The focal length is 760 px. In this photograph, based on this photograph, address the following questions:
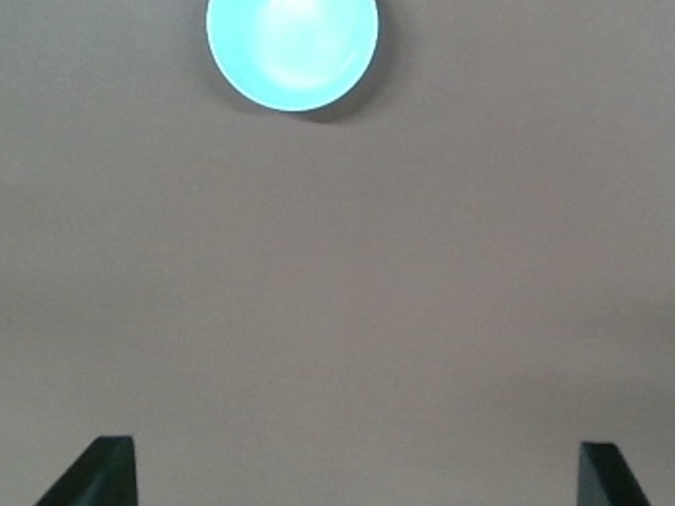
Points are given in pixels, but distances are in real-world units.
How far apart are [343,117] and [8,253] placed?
0.947ft

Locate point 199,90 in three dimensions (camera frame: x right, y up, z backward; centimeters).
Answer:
(-10.4, 12.4, -57.4)

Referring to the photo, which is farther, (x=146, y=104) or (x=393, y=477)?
(x=393, y=477)

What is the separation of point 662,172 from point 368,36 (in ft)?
0.788

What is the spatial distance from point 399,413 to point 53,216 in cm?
31.3

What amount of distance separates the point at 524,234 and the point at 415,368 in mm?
136

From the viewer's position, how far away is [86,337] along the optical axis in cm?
63.1

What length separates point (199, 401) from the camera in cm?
63.0

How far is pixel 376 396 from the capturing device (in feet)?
1.994

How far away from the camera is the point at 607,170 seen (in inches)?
21.41

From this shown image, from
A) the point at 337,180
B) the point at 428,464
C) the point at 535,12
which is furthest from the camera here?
the point at 428,464

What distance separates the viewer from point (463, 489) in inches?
24.22

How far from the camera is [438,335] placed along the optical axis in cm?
59.0

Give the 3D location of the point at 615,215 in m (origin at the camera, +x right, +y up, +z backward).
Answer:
(0.210, 0.028, -0.550)

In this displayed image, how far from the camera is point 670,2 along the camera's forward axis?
511 millimetres

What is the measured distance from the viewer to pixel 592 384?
58.1 centimetres

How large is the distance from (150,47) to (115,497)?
0.478 meters

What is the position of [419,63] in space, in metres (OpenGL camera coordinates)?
(0.060, 0.141, -0.547)

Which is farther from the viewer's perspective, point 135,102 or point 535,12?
point 135,102

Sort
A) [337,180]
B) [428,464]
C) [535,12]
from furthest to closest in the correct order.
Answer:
1. [428,464]
2. [337,180]
3. [535,12]

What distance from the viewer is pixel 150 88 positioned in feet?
1.900

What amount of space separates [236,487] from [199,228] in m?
0.215

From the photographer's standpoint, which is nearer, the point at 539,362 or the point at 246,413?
the point at 539,362
